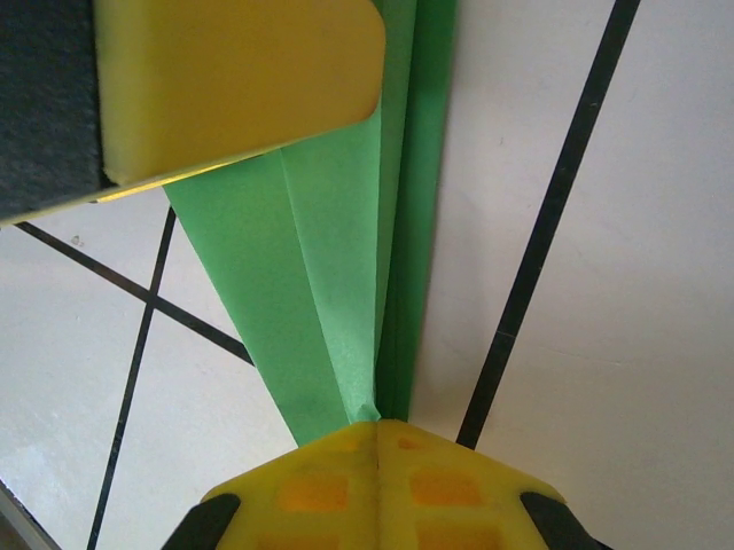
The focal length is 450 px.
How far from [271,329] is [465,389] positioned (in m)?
0.05

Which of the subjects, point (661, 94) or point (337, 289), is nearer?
point (661, 94)

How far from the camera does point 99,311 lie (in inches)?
5.85

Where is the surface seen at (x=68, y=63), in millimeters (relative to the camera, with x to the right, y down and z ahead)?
(-28, -21, 43)

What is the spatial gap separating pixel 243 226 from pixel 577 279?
78mm

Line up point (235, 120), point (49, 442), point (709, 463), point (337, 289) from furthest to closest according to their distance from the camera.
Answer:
point (49, 442) → point (337, 289) → point (709, 463) → point (235, 120)

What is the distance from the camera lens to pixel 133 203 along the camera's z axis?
0.463ft

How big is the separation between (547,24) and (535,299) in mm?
52

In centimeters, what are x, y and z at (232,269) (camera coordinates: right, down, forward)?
(-3.5, -0.3, 11.7)

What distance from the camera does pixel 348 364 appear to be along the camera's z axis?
0.10 m

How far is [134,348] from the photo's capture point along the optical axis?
14.0cm

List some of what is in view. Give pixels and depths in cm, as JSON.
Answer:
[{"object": "paper plane", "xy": [334, 288], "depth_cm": 9.8}]

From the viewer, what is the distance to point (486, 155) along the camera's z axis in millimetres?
89

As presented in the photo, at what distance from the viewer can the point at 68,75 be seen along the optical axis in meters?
0.04

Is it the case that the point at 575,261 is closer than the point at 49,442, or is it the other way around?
the point at 575,261

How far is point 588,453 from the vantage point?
0.08 meters

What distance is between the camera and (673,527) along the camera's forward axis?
2.90 inches

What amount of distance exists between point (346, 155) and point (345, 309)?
0.104 feet
